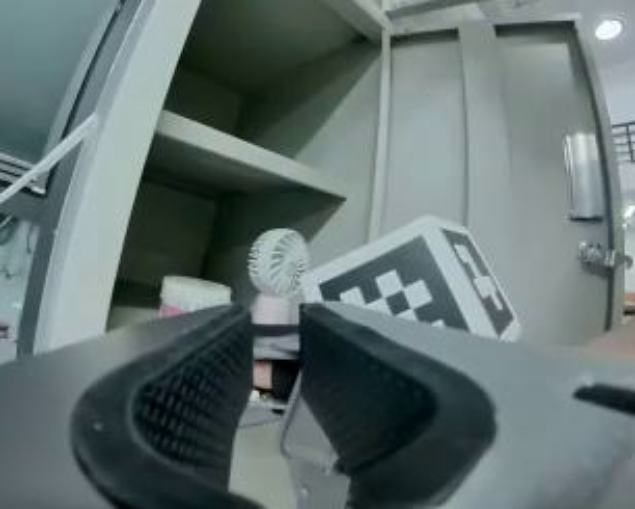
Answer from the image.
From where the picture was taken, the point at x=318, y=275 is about 6 in away.
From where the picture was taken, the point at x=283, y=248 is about 11 in away.
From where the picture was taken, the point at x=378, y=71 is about 15 in away.
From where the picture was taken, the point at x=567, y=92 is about 11 in away.
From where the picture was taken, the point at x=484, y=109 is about 12 in away.
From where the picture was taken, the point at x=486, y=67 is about 12 in away.
